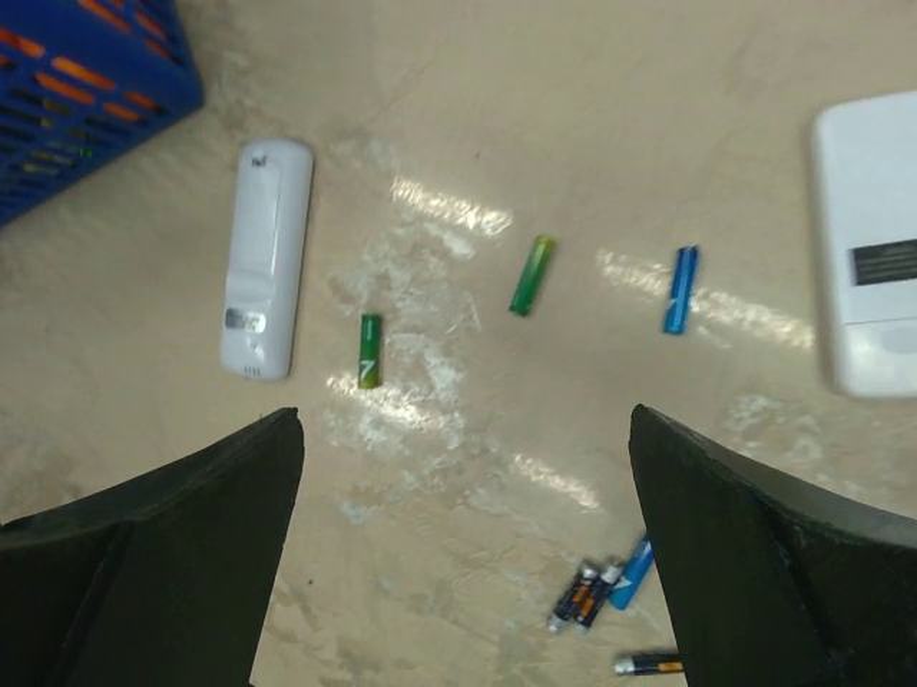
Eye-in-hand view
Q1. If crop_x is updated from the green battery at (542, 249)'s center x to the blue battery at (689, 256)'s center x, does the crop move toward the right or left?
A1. right

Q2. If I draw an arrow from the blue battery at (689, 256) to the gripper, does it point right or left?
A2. left

